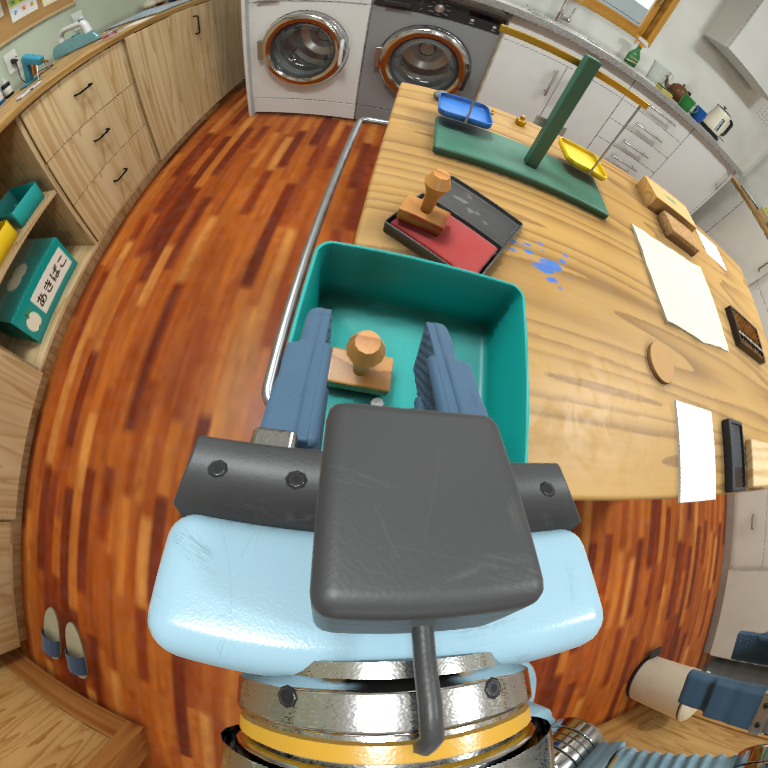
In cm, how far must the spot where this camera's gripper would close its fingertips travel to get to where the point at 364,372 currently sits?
8.1

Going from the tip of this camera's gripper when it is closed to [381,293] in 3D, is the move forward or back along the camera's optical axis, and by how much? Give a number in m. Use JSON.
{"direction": "forward", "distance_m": 0.118}

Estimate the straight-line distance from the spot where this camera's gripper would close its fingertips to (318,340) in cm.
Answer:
3.9

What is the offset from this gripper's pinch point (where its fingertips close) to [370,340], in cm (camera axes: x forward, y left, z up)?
(4.5, 0.4, 0.6)

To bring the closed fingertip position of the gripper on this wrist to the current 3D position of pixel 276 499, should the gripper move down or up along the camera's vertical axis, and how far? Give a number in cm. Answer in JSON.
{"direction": "down", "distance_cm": 4.4}

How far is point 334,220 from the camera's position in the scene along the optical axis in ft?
3.951

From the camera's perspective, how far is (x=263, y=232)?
44.83 inches

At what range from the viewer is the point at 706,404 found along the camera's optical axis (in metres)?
0.344

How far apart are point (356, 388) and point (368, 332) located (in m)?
0.057

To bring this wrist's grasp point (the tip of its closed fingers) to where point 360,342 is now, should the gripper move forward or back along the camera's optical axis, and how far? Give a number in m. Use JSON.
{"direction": "forward", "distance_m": 0.044}

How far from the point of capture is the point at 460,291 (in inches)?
10.04

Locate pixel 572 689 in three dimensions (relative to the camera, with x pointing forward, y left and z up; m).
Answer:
(0.777, -0.757, -1.227)

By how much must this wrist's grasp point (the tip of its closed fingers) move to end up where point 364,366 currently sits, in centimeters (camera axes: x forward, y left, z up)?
(5.0, 0.8, -1.0)

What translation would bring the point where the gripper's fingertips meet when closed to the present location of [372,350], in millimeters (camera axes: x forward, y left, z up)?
(43, 3, -1)

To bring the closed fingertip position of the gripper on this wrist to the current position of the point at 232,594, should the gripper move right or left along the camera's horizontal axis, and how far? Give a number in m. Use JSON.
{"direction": "left", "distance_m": 0.022}

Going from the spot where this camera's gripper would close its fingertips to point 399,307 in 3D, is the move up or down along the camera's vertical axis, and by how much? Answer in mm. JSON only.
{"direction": "up", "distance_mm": 46}

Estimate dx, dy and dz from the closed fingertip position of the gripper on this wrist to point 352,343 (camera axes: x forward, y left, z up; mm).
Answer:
(46, 15, 4)

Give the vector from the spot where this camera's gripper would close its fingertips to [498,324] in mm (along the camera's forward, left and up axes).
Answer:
(115, -102, 30)
